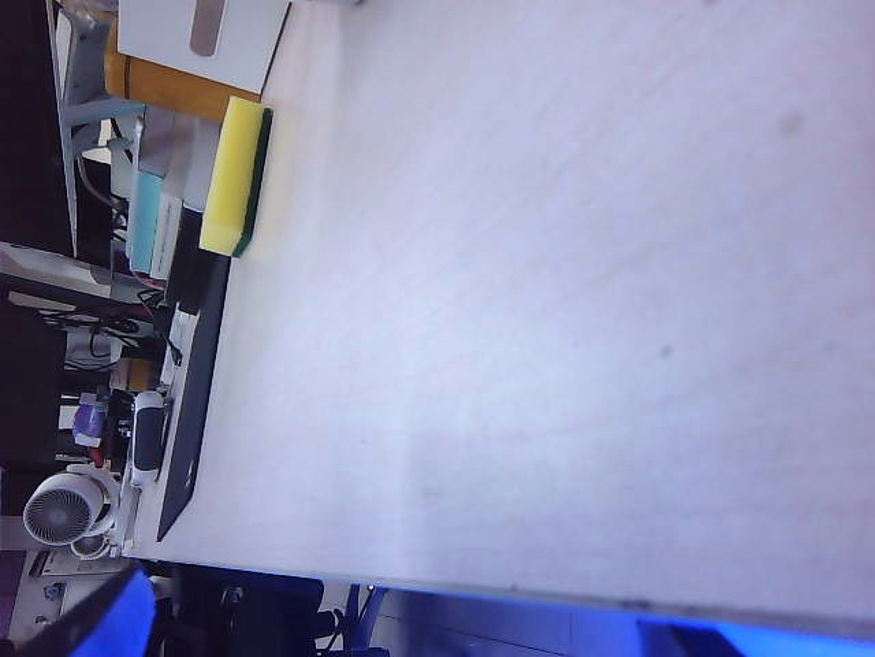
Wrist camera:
Query: How big is the gap between the gripper tips and the sponge at 235,185? Roughly is fine. Say it as you would aloud.
Result: Four hundred eleven millimetres
